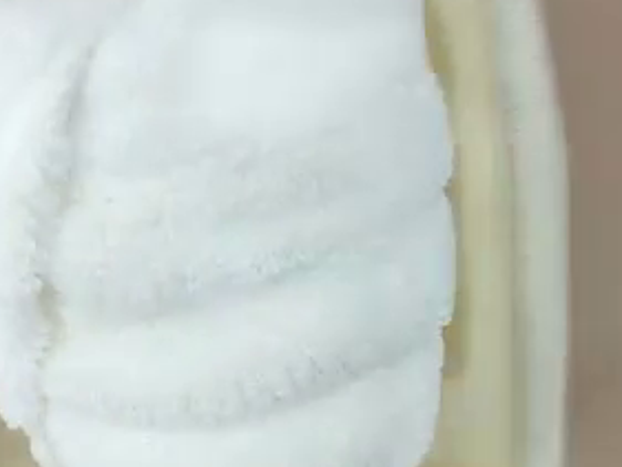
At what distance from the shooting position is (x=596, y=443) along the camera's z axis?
319mm

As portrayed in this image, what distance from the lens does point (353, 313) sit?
92 millimetres

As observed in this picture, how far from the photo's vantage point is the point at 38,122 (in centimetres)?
8.4

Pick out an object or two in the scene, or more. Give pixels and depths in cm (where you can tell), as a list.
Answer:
- white towel (204, 266): 8.7 cm
- basket (519, 195)

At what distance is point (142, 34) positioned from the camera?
0.09 m

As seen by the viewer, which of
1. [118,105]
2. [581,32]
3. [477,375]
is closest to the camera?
[118,105]

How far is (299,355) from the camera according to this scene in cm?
9.0

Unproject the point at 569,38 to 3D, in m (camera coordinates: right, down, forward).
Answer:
(0.097, -0.073, 0.285)

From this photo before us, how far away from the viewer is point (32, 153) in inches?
3.31

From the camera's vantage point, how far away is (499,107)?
11.47 inches

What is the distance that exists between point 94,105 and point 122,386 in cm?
3.2

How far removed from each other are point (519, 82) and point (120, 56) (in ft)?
0.35

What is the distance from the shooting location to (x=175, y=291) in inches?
3.46

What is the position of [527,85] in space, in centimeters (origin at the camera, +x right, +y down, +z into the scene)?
(4.7, -3.2, 16.8)

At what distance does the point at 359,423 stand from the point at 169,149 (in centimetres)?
3.9

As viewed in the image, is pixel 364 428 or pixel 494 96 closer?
pixel 364 428

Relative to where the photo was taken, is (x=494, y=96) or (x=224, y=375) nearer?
(x=224, y=375)

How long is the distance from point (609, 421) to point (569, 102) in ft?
0.43
